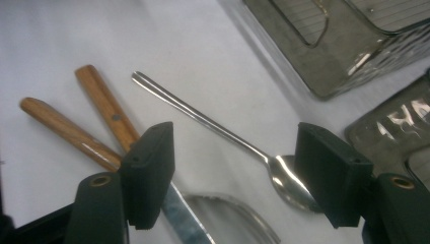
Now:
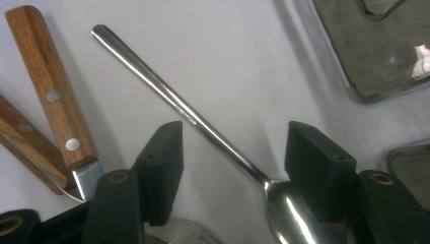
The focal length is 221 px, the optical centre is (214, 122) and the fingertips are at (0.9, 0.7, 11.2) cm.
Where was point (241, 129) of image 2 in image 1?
[244, 127]
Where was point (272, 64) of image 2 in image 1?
[256, 84]
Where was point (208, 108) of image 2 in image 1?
[218, 116]
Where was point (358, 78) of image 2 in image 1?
[314, 85]
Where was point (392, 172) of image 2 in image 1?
[350, 141]
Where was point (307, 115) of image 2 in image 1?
[286, 113]
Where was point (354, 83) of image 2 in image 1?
[312, 89]
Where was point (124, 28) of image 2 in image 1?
[152, 73]
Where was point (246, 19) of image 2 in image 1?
[234, 58]
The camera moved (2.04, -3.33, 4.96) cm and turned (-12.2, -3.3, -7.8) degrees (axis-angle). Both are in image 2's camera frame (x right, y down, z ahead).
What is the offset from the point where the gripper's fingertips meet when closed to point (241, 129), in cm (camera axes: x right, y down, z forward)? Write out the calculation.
Same point in image 1: (244, 127)
Lens distortion: small
Corrected for the turn = (244, 127) rotated by (12.2, 3.3, 7.8) degrees = (260, 84)
Disparity in y = 84 - 129 = -45 px
Pixels from centre = 84 - 122 = -38 px
Depth = (focal length · move down - pixels from centre · move ahead) / disparity = (221 · (-3.33) - (-38) · 4.96) / (-45) = (-735.93 - (-188.48)) / (-45) = -547.45 / (-45) = 12.2 cm
Right of the camera = (x - centre x) · depth / focal length = (241 - 214) · 12.2 / 221 = 1.5 cm
Down from the camera = (y - centre y) · depth / focal length = (129 - 122) · 12.2 / 221 = 0.4 cm
Offset = (right, down, depth) - fingertips = (1.5, 0.4, 12.2) - (0.9, 0.7, 11.2) = (0.6, -0.3, 1.0) cm
Is that point where the fingertips would close? maybe
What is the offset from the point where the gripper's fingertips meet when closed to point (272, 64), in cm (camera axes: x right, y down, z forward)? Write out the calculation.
Same point in image 1: (256, 84)
Lens distortion: small
Corrected for the turn = (256, 84) rotated by (12.2, 3.3, 7.8) degrees = (281, 40)
Disparity in y = 40 - 64 = -24 px
Pixels from centre = 40 - 122 = -82 px
Depth = (focal length · move down - pixels from centre · move ahead) / disparity = (221 · (-3.33) - (-82) · 4.96) / (-24) = (-735.93 - (-406.72)) / (-24) = -329.21 / (-24) = 13.7 cm
Right of the camera = (x - centre x) · depth / focal length = (272 - 214) · 13.7 / 221 = 3.6 cm
Down from the camera = (y - centre y) · depth / focal length = (64 - 122) · 13.7 / 221 = -3.6 cm
Offset = (right, down, depth) - fingertips = (3.6, -3.6, 13.7) - (0.9, 0.7, 11.2) = (2.7, -4.3, 2.5) cm
Is that point where the fingertips would close? no
